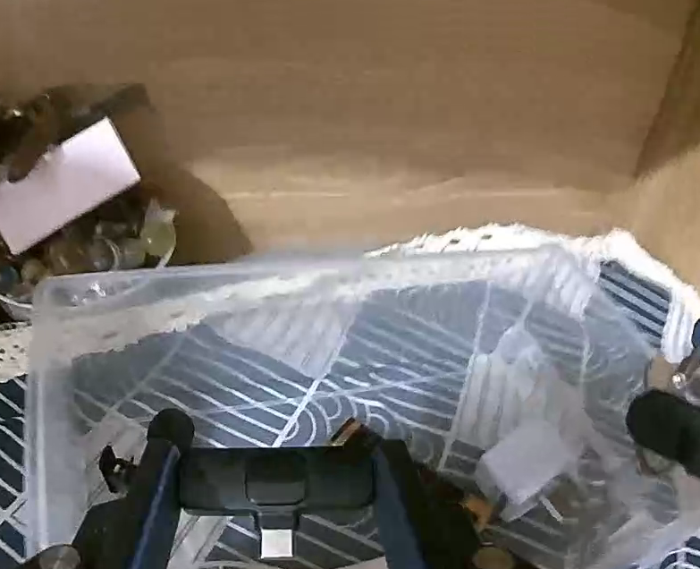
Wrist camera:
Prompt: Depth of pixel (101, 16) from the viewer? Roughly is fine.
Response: About 24 cm from the camera.

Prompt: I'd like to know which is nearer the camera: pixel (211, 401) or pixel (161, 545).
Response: Going with pixel (161, 545).

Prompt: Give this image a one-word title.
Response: Bin

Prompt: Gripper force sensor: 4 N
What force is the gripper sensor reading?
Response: It reads 4 N.

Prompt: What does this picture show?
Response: A clear plastic bin sits on a blue and white patterned cloth against a brown backing, with a container of assorted small items to the left and black gripper parts in the foreground.

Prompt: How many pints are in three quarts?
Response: Six pints

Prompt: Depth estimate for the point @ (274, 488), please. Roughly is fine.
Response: The camera is 11 cm from the point @ (274, 488).

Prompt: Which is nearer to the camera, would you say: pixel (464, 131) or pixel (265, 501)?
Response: It looks like pixel (265, 501) is nearer.

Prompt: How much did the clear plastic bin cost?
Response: I can't tell its price from a photo.

